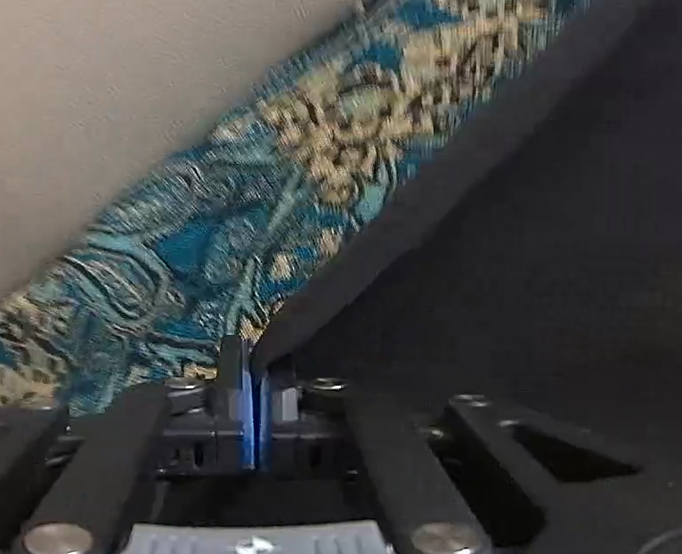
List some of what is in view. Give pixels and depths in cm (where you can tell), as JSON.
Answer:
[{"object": "teal paisley throw", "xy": [353, 122], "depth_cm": 23.2}, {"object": "black pants", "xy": [664, 175]}]

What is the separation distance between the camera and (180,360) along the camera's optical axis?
0.223m

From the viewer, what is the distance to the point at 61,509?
2.42 inches

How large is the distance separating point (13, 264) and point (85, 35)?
0.112m

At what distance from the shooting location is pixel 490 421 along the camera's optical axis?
87 mm

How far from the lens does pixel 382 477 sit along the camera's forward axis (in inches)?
2.85

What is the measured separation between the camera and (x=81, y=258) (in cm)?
27.0

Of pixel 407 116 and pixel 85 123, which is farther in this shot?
pixel 85 123

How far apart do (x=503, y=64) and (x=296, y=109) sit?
8.6 cm

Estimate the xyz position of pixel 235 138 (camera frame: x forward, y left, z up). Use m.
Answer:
(0.262, 0.042, 0.056)

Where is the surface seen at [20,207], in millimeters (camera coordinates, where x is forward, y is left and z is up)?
(269, 141, 28)

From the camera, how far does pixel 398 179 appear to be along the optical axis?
0.681 ft

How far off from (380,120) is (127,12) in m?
0.116

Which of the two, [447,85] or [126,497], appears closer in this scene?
[126,497]

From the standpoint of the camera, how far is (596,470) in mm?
77

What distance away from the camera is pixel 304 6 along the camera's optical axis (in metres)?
0.284

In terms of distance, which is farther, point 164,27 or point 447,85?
point 164,27
